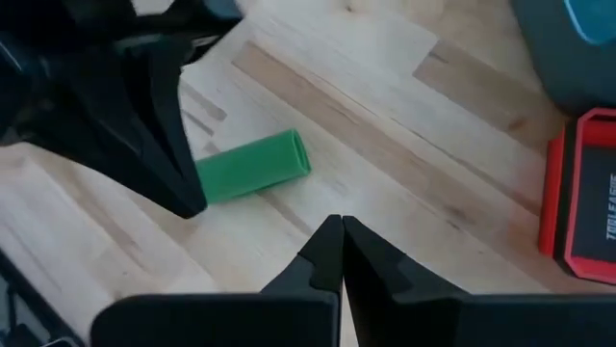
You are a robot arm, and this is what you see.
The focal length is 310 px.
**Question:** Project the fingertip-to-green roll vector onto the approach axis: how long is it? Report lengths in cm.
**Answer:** 15.9

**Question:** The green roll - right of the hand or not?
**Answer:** nope

